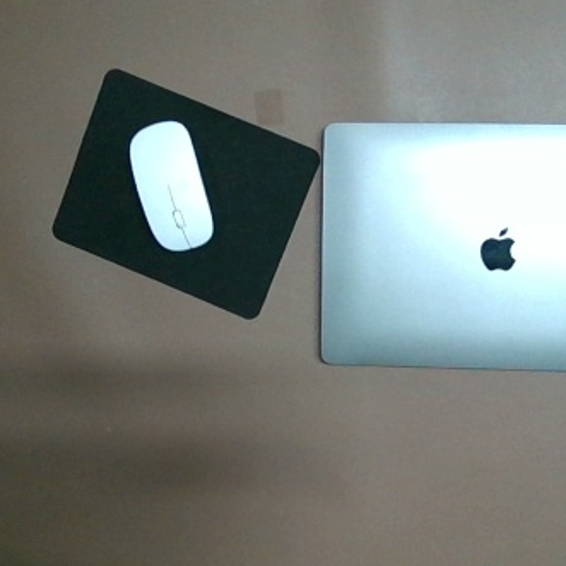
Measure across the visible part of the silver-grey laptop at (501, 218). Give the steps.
Physical size ≈ 20.8 cm
Edge pixels: (499, 368), (503, 125)
Apparent size = sqrt((503 - 499)^2 + (368 - 125)^2) = 243 px
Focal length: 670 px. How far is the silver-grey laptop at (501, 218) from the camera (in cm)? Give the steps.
Depth = focal length * physical size / apparent size = 670 * 20.8 / 243 = 57.3 cm
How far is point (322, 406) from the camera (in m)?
0.608
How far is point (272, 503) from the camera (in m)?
0.625
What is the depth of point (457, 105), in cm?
56.3
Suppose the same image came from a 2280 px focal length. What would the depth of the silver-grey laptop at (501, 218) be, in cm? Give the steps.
Depth = focal length * physical size / apparent size = 2280 * 20.8 / 243 = 195.2 cm
